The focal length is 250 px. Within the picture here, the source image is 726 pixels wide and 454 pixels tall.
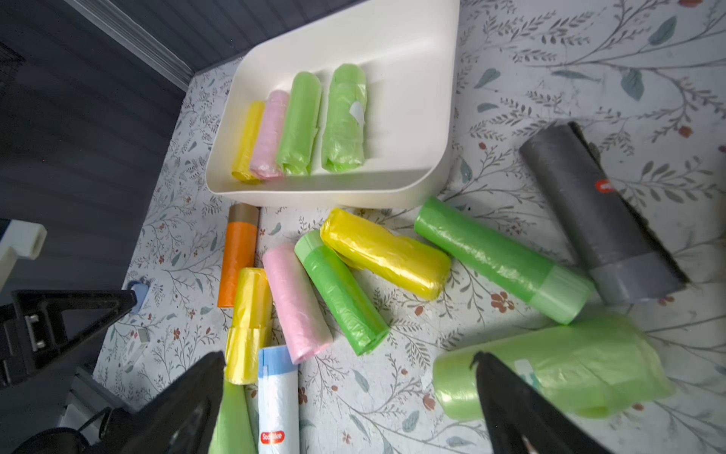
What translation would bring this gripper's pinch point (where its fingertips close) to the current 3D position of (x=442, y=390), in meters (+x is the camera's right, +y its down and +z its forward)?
(0.075, 0.080, 0.117)

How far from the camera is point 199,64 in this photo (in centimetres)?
70.1

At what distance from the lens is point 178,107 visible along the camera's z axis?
735mm

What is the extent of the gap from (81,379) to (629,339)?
88.8 cm

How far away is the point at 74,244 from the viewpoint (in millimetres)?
554

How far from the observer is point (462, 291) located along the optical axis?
26.5cm

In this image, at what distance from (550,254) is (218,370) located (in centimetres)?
28.0

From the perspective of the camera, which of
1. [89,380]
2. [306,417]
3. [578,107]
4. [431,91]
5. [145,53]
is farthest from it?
[145,53]

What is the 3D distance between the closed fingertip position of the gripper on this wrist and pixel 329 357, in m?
0.239

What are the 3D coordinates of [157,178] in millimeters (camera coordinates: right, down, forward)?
(-528, -111, 693)

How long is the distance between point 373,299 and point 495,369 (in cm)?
22.6

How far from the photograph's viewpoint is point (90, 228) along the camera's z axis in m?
0.575

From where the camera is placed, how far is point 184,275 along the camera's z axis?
480mm

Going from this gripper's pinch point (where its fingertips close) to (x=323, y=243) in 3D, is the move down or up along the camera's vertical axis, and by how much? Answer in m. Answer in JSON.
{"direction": "up", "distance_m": 0.027}

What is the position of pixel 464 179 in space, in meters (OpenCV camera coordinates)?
(0.131, -0.046, 0.295)

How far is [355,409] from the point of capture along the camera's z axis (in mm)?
281

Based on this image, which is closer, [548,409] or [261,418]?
[548,409]

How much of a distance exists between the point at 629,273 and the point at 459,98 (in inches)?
9.38

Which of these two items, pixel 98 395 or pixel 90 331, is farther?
pixel 98 395

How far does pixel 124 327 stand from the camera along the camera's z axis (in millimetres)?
521

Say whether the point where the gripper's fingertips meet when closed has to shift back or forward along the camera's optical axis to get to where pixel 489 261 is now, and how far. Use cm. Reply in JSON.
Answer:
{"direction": "forward", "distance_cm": 13.5}

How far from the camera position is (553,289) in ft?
0.667

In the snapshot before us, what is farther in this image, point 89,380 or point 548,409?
point 89,380

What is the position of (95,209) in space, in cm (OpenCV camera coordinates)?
(-58.6, -2.9, 58.3)

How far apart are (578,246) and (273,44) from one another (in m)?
0.473

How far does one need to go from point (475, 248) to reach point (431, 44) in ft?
0.916

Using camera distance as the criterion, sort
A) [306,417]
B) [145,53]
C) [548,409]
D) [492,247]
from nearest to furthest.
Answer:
1. [548,409]
2. [492,247]
3. [306,417]
4. [145,53]
